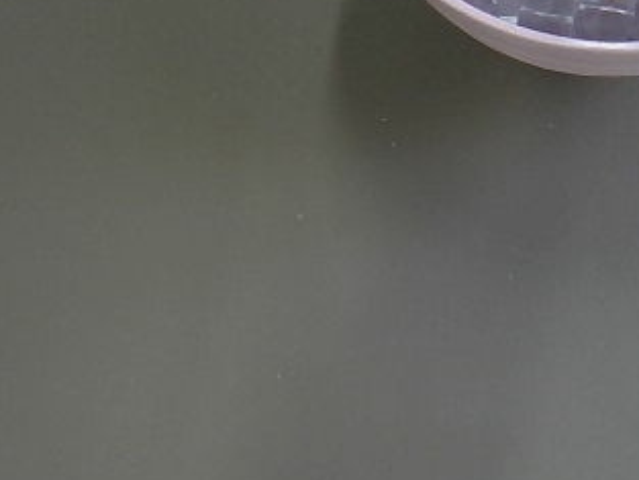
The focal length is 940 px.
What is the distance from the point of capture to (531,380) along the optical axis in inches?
14.41

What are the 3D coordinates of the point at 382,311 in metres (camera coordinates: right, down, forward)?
(0.026, 0.029, 0.385)

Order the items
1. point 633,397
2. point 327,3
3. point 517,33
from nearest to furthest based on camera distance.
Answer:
1. point 517,33
2. point 633,397
3. point 327,3

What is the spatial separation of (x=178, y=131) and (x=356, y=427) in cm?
15.0

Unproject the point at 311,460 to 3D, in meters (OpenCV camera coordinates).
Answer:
(-0.003, 0.090, 0.379)

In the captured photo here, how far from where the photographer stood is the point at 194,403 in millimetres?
394

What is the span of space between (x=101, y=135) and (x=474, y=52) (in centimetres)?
16.6

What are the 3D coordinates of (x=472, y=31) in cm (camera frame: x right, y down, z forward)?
(5.2, -7.1, 32.6)

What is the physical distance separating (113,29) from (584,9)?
211mm

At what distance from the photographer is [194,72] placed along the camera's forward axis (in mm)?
424

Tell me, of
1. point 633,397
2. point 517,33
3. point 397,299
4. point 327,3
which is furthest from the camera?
point 327,3

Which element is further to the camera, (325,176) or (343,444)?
(325,176)

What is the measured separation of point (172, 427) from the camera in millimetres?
394

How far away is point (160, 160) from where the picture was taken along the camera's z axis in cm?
41.9

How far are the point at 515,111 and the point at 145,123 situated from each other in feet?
0.524

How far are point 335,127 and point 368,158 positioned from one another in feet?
0.065

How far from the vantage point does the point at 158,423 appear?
0.396 meters

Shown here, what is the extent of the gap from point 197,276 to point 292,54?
0.104m

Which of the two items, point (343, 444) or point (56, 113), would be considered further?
point (56, 113)

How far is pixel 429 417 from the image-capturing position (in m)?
0.372

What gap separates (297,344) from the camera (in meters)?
0.390

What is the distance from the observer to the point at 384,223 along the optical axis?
0.392m
